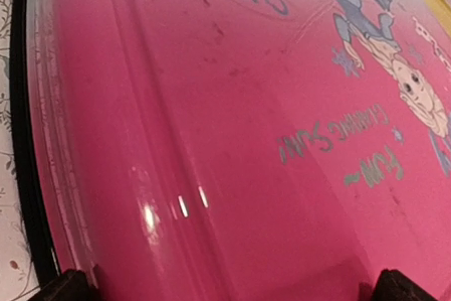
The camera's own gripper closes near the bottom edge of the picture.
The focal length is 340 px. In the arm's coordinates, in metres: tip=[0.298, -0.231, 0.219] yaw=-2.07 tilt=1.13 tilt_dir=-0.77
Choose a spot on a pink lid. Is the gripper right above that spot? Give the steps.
Pink lid: at (245, 135)
Spot straight below the gripper: (233, 293)
Gap right in the picture ~ -0.005 m, after correcting for the viewing angle (in raw pixels, the point is right of the landing spot)
Gap up in the picture ~ 0.046 m
Picture right, in the arm's axes = (cos(yaw), sin(yaw)) = (cos(-2.07), sin(-2.07)) = (-0.479, -0.878)
Picture up, in the arm's axes = (-sin(yaw), cos(yaw)) = (0.878, -0.479)
Move = gap right * picture right + gap up * picture up = -0.005 * (-0.479, -0.878) + 0.046 * (0.878, -0.479) = (0.043, -0.018) m
New position = tip + move = (0.298, -0.231) + (0.043, -0.018) = (0.341, -0.249) m
Length of the move = sqrt(0.043**2 + (-0.018)**2) = 0.047 m
Lined up (within 0.02 m)? 0.047 >= 0.02, so no
